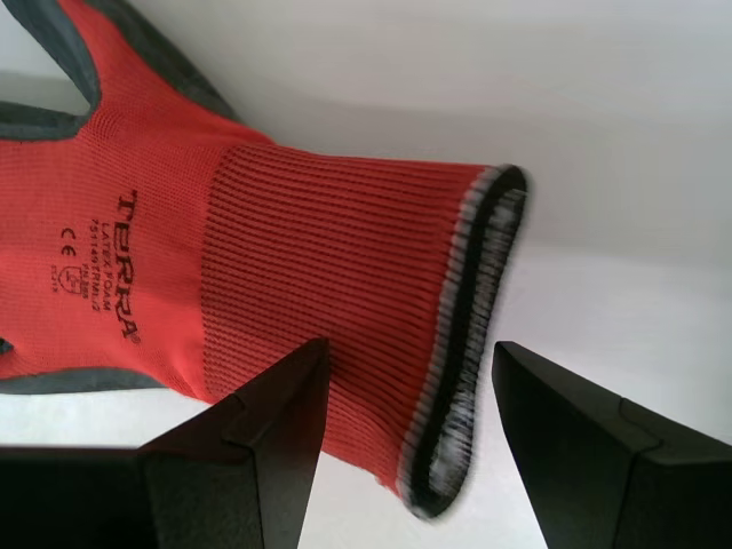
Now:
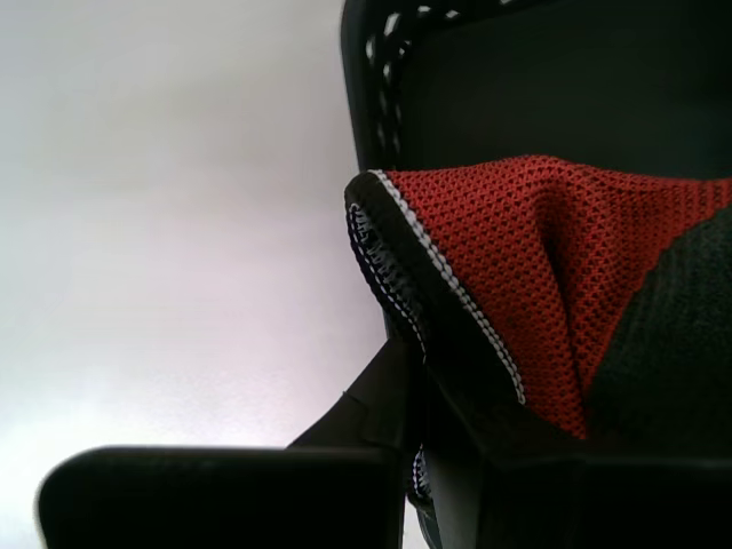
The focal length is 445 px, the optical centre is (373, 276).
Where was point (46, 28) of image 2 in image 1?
out of view
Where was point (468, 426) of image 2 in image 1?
on the gripper
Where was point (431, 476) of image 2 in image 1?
on the gripper
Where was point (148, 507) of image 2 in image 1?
on the gripper
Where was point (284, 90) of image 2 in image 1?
out of view
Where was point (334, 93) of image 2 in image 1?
out of view
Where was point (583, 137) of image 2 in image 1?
out of view
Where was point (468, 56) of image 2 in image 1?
out of view
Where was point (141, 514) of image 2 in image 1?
on the gripper
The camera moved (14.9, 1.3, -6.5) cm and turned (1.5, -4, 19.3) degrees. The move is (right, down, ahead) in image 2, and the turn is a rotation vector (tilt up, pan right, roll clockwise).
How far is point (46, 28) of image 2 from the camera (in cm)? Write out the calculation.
Same point in image 1: out of view, so can't triangulate
Depth ≈ 19.4 cm
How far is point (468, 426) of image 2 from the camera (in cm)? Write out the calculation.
Same point in image 1: it moves with the camera, so can't triangulate
Depth ≈ 6.4 cm
